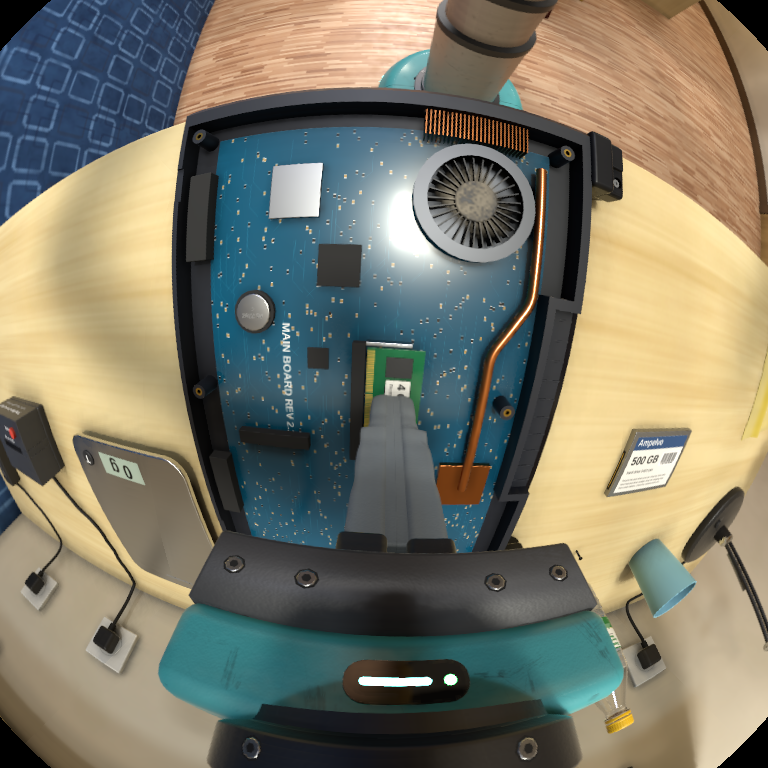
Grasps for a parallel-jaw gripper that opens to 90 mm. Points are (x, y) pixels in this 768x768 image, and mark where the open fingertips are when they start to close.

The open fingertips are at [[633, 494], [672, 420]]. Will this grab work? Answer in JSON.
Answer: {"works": true}

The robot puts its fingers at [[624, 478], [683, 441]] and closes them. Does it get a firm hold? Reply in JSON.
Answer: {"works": false, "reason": "too_narrow"}

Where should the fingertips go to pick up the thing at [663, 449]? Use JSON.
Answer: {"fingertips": [[632, 496], [668, 418]]}

